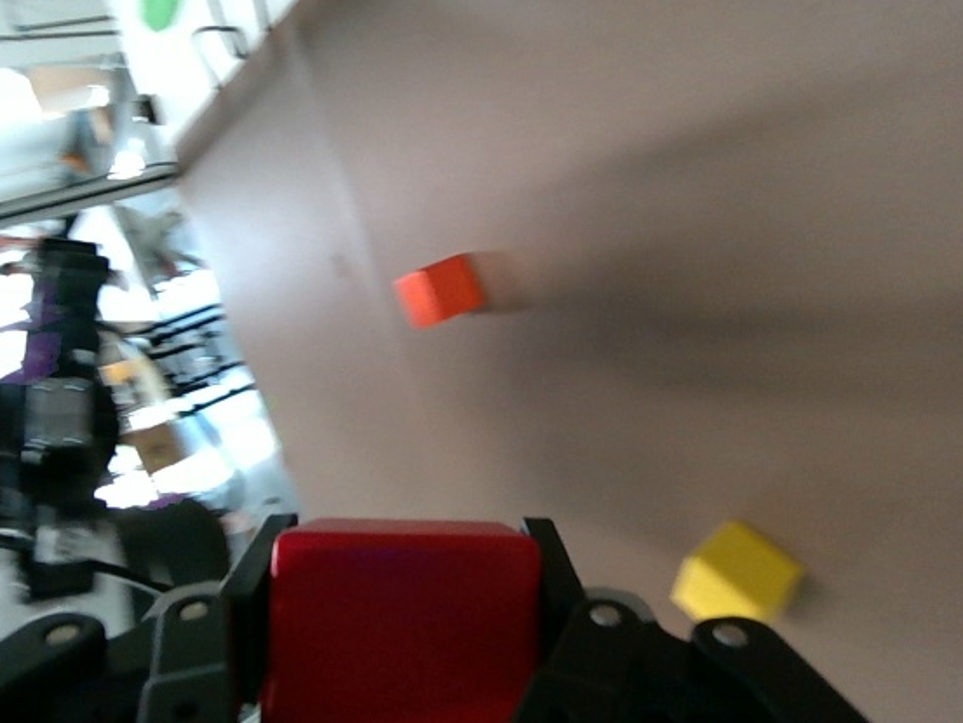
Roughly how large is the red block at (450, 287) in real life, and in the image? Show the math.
Real size ~ 7.1 cm
Endpoints: (404, 306), (477, 277)
Size in pixels = sqrt((477 - 404)**2 + (306 - 277)**2) = 79 px
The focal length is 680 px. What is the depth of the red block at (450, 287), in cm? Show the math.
Depth = focal length * real size / size in pixels = 680 * 7.1 / 79 = 61.1 cm
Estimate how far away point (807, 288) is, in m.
0.35
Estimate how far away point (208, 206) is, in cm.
121.2
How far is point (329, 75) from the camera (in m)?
0.68
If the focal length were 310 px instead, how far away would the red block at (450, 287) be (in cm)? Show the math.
Depth = focal length * real size / size in pixels = 310 * 7.1 / 79 = 27.9 cm
